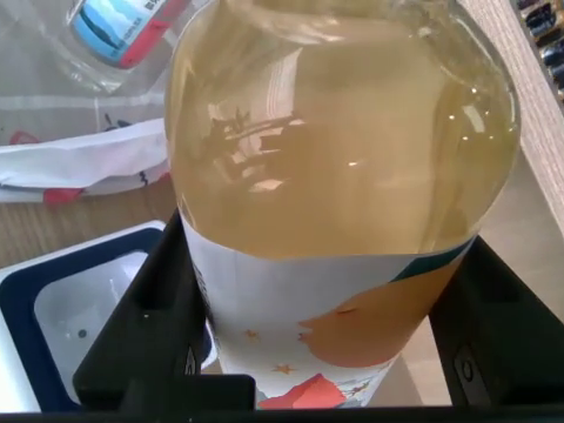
In this image, the depth of pixel <65, 132> is roughly 12 in.
The camera sees the scanner at <54, 323> at a depth of 8 in.
Looking at pixel <140, 195> and pixel <48, 153>, the camera sits closer to pixel <48, 153>.
Pixel <5, 354> has a depth from the camera of 7 in.
Of pixel <44, 366> and pixel <25, 140>, the lower depth value goes to pixel <44, 366>.
